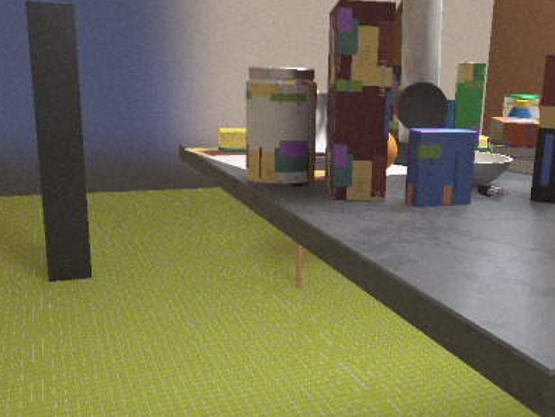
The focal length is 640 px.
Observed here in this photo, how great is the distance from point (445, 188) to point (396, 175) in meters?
0.213

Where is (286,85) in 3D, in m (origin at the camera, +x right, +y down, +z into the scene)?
(0.013, -0.147, 0.775)

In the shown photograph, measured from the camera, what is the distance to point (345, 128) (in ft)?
2.350

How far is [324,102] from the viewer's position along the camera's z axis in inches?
43.99

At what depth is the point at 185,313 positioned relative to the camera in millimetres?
2787

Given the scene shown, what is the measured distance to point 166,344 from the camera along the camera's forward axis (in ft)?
8.123

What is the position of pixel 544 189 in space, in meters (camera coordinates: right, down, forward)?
(0.320, -0.024, 0.742)

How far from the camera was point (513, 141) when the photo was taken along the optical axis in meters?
0.979

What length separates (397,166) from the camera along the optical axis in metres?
1.000

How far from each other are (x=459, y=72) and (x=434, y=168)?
0.343 metres

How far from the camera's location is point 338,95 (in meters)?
0.709

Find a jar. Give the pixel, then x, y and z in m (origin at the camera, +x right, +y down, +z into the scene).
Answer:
(281, 126), at (0.006, -0.100, 0.785)

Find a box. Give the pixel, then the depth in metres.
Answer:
(469, 97), 0.986 metres

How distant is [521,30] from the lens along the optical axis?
2.484 meters
